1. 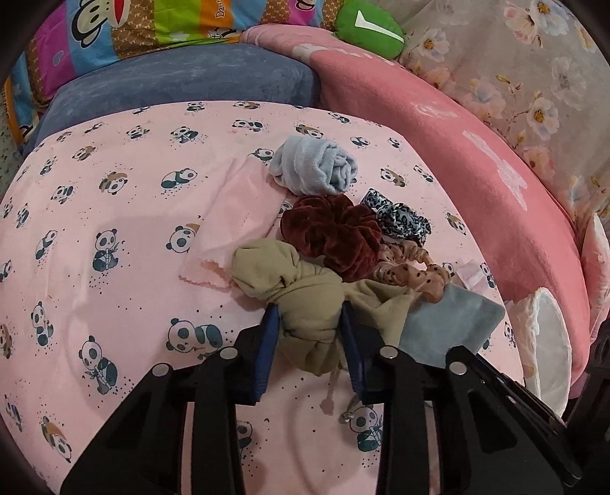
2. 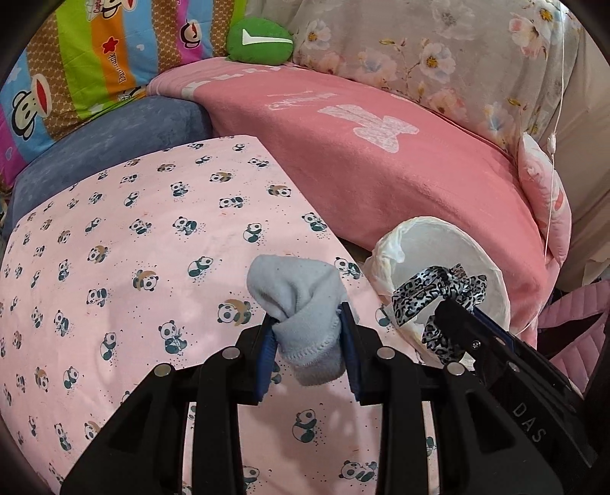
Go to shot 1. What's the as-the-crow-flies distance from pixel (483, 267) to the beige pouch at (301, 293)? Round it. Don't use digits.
twenty-four centimetres
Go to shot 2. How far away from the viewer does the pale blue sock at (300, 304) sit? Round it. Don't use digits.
nine centimetres
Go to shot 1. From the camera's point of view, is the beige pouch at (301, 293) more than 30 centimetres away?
no
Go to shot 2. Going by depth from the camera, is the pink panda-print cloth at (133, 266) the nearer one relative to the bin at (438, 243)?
yes
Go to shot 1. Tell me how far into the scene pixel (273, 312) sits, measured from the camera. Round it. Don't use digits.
eleven centimetres
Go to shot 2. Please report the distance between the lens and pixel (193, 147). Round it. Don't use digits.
forty centimetres
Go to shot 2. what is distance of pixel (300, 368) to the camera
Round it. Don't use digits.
nine centimetres
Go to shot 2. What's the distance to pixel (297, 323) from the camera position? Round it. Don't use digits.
nine centimetres
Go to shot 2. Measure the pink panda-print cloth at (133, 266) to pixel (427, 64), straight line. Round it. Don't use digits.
one hundred eleven centimetres
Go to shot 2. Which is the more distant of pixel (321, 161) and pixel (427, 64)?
pixel (427, 64)
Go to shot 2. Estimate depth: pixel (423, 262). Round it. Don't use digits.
forty-two centimetres
